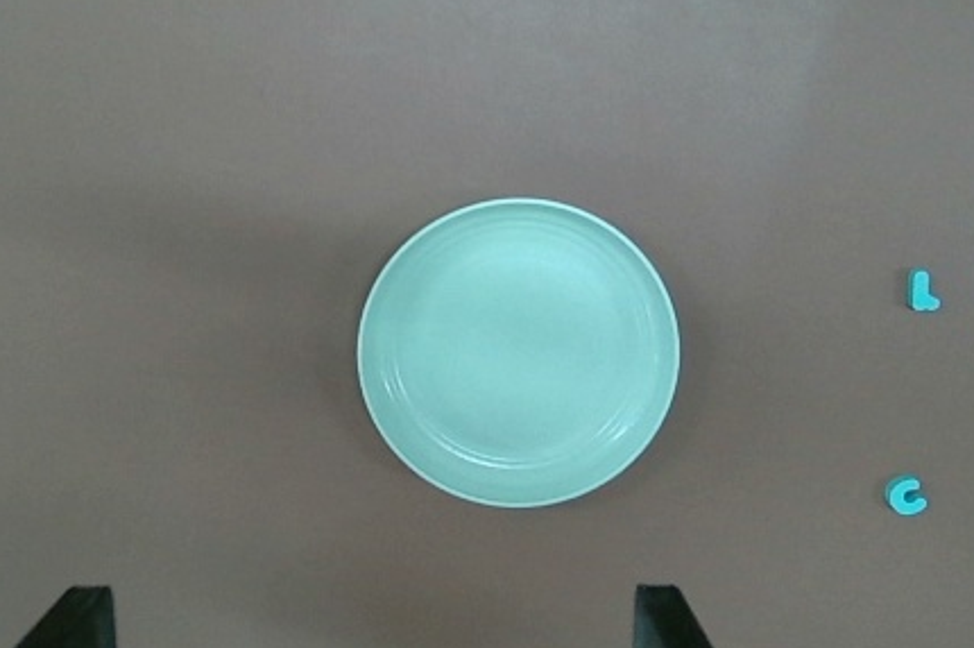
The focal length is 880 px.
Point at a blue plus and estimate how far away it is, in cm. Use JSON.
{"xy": [902, 490], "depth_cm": 56.7}
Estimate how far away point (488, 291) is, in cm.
55.5
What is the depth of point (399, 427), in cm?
55.9
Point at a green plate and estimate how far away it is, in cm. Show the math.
Location: (519, 325)
Opposite edges: (359, 353), (678, 353)
Apparent span = 678 − 359 = 319 px
Physical span ≈ 19.7 cm
Distance = focal length × physical span / apparent span = 880 × 19.7 / 319 = 54.3 cm
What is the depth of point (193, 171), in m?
0.553
